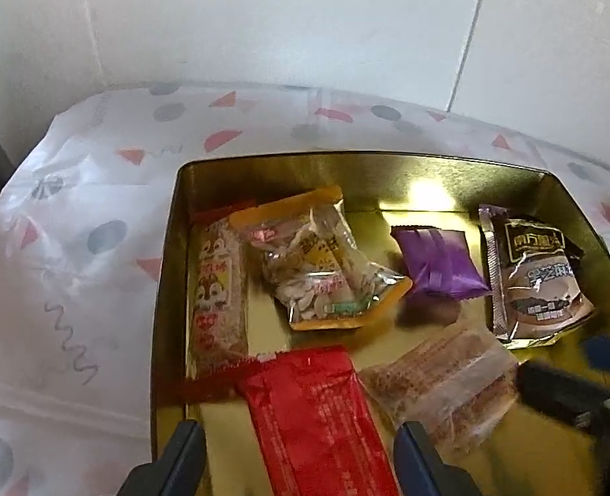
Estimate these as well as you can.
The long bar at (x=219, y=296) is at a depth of 19.8 cm.
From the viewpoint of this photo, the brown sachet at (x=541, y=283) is 22.2 cm away.
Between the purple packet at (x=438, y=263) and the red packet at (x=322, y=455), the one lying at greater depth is the purple packet.
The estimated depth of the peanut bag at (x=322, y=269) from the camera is 21.9 cm.
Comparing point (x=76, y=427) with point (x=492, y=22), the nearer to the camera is point (x=76, y=427).
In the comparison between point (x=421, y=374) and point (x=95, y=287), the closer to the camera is point (x=421, y=374).
